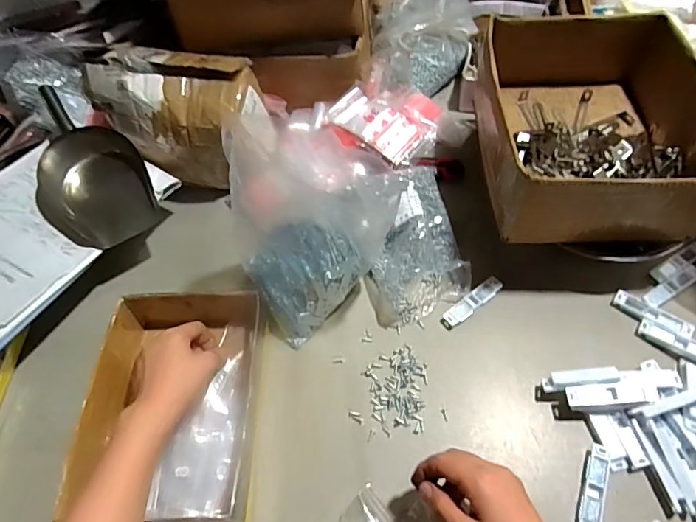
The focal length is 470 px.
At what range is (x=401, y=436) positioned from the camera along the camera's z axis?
0.543 m

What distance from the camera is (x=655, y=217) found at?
529mm

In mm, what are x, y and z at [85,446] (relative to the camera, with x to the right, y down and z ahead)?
(-271, 193, 503)

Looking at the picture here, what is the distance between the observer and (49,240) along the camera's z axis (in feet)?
2.052

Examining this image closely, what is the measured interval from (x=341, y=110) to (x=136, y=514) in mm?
598

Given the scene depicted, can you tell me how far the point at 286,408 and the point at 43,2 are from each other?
2.619 ft

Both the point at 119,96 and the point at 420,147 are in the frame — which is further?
the point at 420,147

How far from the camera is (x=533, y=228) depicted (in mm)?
554

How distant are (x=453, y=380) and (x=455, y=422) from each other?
0.050 meters

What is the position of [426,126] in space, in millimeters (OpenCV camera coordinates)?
(132, -223, 772)

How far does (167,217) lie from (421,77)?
1.597 feet

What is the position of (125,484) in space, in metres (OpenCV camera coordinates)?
(-0.184, 0.186, 0.401)

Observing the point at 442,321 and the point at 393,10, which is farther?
the point at 393,10

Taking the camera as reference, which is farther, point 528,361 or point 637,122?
point 637,122

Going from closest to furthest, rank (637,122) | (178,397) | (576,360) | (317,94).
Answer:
1. (178,397)
2. (576,360)
3. (637,122)
4. (317,94)

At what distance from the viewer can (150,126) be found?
0.652 meters

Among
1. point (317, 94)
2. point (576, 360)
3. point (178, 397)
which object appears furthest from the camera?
point (317, 94)

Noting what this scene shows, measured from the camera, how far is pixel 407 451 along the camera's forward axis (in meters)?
0.534

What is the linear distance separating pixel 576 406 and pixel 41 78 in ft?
2.868

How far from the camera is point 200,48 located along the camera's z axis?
2.439 feet

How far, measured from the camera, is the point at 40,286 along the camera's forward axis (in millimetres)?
590

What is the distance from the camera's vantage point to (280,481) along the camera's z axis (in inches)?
20.64

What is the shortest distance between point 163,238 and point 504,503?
58.0 centimetres
